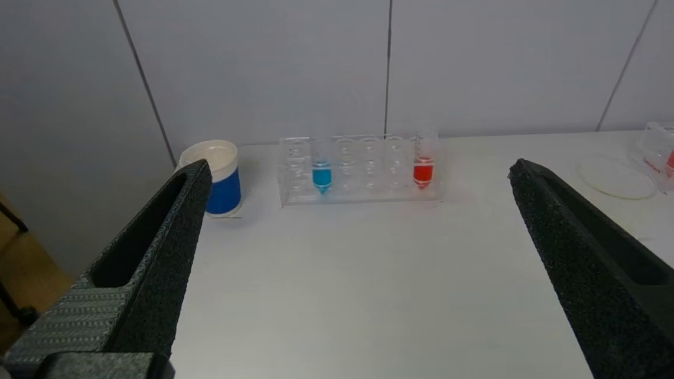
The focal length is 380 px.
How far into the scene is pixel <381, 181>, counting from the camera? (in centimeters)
57.9 cm.
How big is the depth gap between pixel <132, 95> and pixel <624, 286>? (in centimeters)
Roughly 58.0 cm farther from the camera.
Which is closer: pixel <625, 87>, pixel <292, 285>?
Pixel <292, 285> is the nearer one.
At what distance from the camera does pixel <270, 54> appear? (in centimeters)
That's 60.2 cm.
